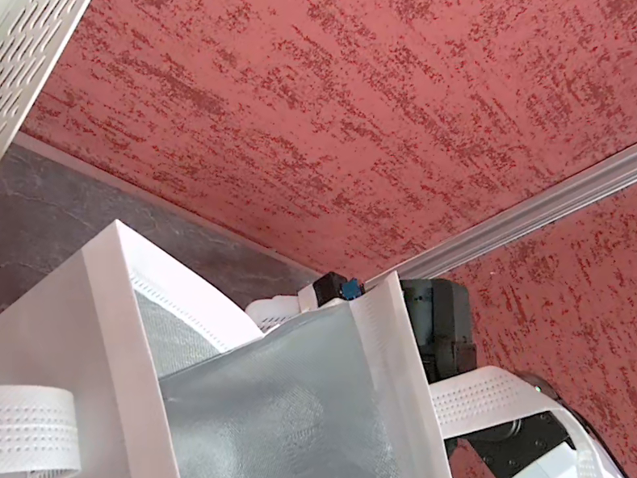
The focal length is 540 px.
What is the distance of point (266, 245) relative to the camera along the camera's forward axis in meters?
0.818

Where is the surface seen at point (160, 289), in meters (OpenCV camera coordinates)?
(-0.061, 0.018, 0.198)

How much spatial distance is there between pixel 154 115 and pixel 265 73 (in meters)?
0.119

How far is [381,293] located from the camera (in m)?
0.278

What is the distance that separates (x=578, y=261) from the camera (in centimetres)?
84.2

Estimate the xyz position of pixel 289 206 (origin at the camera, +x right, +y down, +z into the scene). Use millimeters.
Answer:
(-46, -39, 747)

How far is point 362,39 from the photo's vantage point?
0.545 meters

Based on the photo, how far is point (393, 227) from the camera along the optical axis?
855mm

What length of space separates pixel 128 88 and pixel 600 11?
454mm

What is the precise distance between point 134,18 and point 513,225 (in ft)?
2.073

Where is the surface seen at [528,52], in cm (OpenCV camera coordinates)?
(20.1, -17.1, 62.1)

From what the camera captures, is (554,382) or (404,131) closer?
(404,131)

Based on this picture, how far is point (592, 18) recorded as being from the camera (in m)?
0.604

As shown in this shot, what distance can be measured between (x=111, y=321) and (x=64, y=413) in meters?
0.033

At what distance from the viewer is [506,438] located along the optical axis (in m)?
0.401

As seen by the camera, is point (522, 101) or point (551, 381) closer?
point (522, 101)

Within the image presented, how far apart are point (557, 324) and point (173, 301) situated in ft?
2.416

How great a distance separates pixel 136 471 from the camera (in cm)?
15.8

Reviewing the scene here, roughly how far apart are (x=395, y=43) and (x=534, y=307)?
1.514ft

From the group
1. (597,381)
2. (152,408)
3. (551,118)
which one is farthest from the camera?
(597,381)

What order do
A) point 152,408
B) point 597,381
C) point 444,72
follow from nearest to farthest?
1. point 152,408
2. point 444,72
3. point 597,381

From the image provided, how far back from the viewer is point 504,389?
25.0cm

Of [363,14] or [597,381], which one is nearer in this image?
[363,14]
